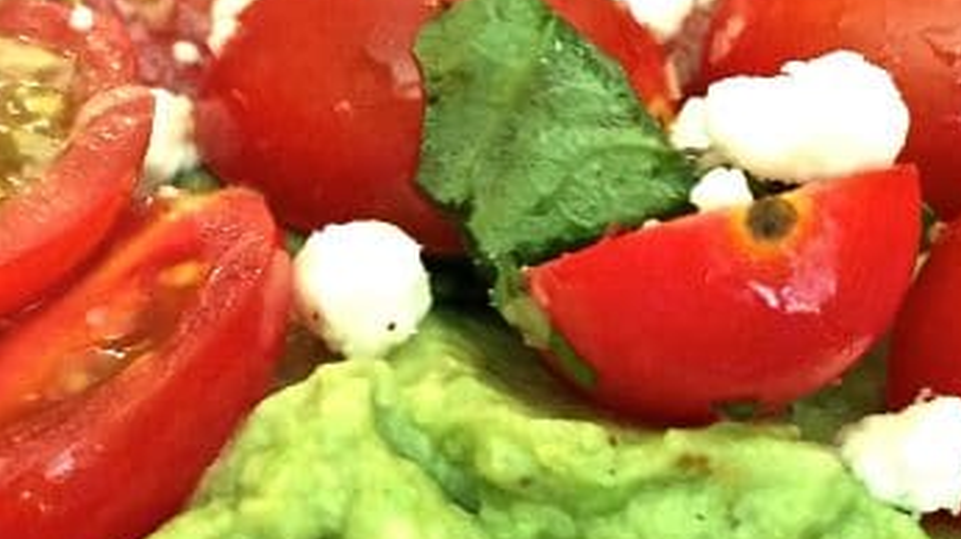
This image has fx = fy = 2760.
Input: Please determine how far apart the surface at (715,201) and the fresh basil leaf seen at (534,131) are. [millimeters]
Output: about 11 mm
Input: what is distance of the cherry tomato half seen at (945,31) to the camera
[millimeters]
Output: about 159 mm
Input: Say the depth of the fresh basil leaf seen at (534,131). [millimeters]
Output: about 150 mm
